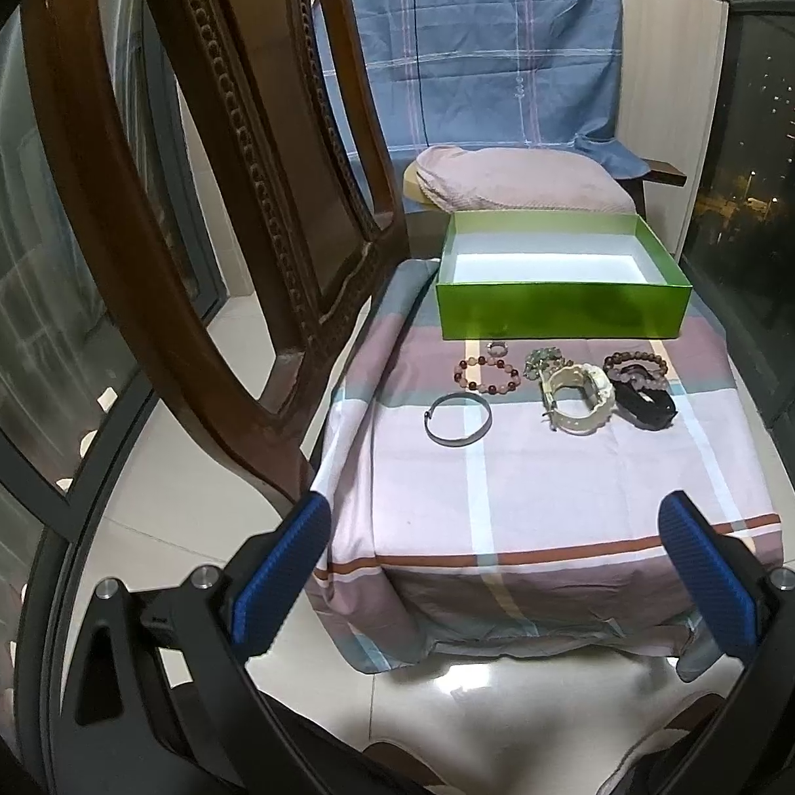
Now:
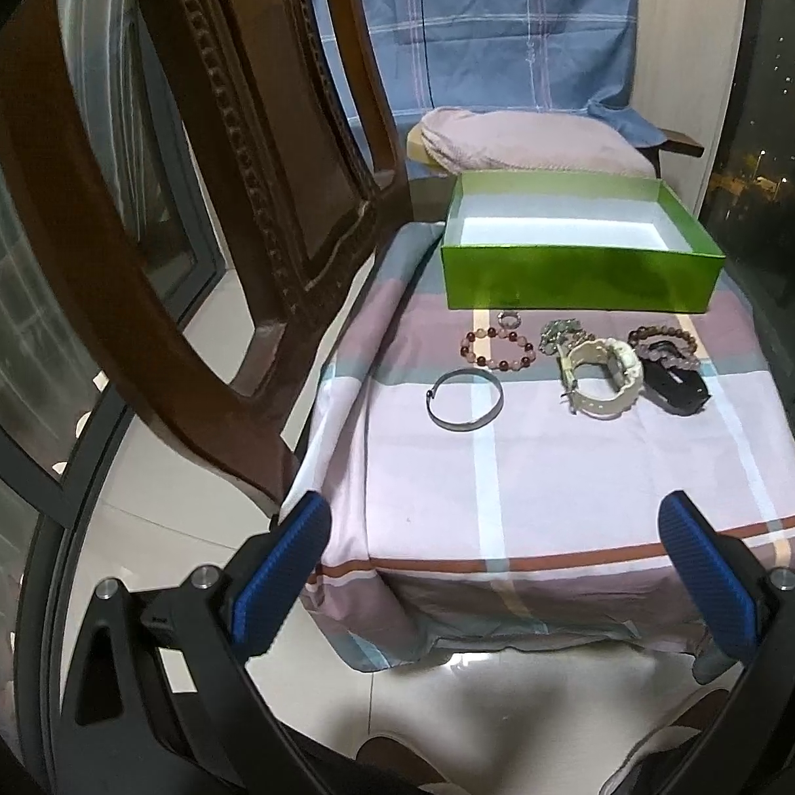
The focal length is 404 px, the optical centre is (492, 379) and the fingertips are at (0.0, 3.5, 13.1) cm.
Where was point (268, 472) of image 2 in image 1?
[290, 480]
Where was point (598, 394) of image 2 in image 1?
[575, 412]
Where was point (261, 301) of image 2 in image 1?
[282, 332]
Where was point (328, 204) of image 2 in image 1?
[336, 245]
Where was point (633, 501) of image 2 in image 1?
[606, 505]
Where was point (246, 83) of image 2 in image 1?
[259, 118]
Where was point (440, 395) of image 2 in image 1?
[436, 416]
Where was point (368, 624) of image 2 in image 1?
[372, 620]
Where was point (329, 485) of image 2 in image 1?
[340, 492]
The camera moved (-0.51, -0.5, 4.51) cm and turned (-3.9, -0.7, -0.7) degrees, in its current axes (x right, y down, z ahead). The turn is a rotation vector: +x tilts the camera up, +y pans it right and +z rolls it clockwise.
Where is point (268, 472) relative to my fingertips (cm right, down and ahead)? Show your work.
Match in image 1: (290, 480)
Lens distortion: too large to triangulate
Depth by eye: about 20.8 cm
Right of the camera: about -13.3 cm
Down from the camera: about 5.5 cm
From the fingertips = (right, down, depth) - fingertips = (-13.3, 5.5, 20.8) - (0.0, 3.5, 13.1) = (-13.3, 2.0, 7.7) cm
Would the fingertips close on that exact spot? no
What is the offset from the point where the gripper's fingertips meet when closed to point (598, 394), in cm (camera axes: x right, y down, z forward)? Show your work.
Match in image 1: (575, 412)
Lens distortion: too large to triangulate
Depth by eye: about 32.1 cm
Right of the camera: about 8.6 cm
Down from the camera: about 1.2 cm
From the fingertips = (right, down, depth) - fingertips = (8.6, 1.2, 32.1) - (0.0, 3.5, 13.1) = (8.6, -2.3, 19.0) cm
Would the fingertips close on that exact spot? no
